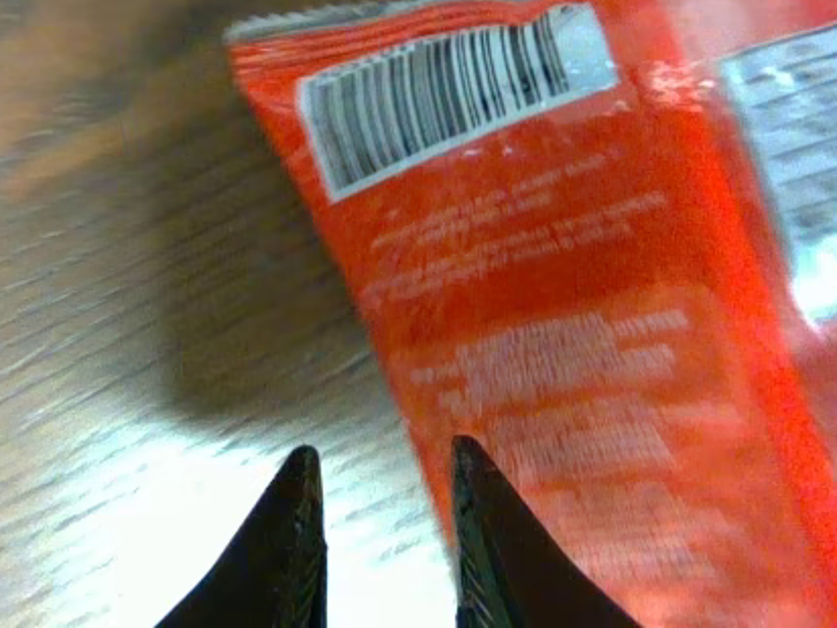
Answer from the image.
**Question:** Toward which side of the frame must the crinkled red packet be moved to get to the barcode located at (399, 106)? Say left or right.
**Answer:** left

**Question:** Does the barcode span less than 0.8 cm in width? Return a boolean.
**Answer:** false

